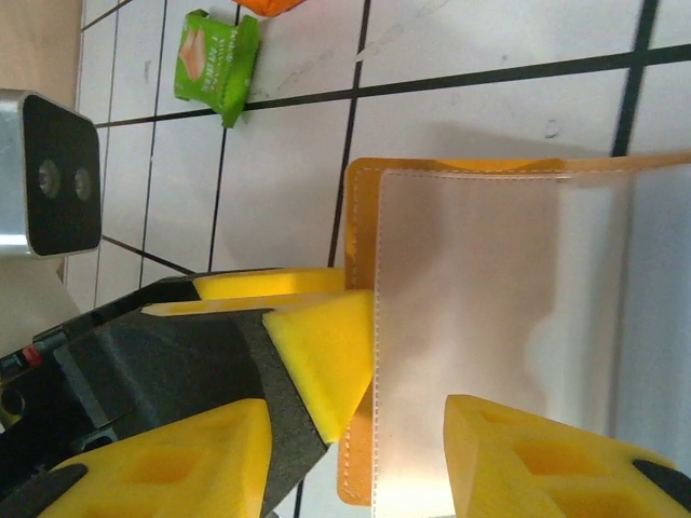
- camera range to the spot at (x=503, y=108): 5.2 in
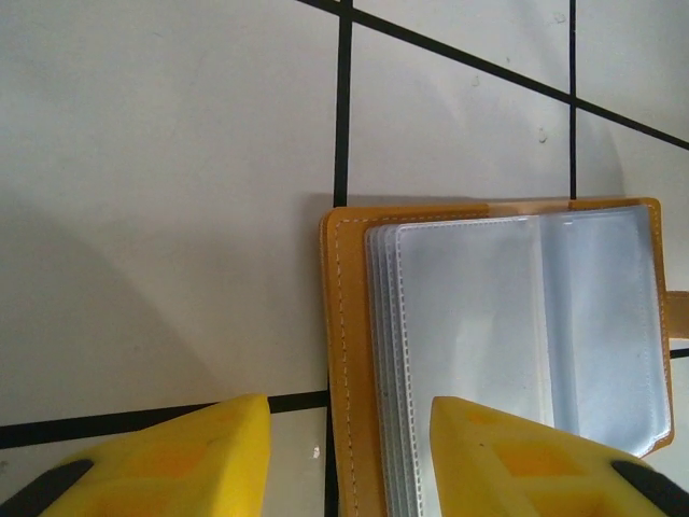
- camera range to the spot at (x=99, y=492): 2.2 in
